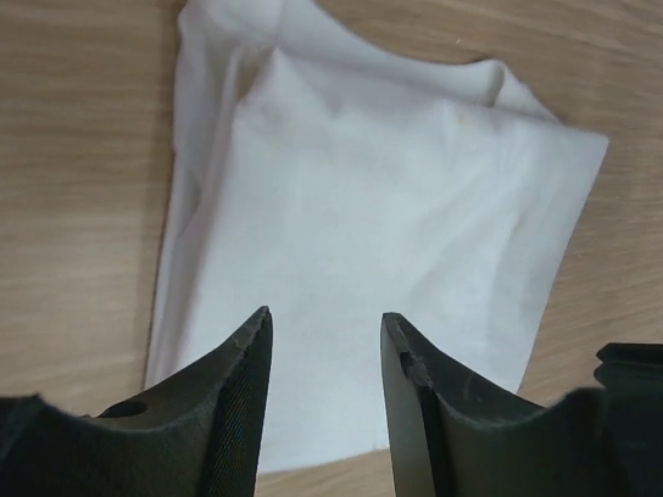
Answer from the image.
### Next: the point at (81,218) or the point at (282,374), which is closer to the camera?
point at (81,218)

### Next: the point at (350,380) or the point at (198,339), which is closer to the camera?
point at (198,339)

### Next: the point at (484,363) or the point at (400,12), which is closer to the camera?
point at (400,12)

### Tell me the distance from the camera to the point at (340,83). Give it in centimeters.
20.0

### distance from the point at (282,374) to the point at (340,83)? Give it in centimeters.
13.7

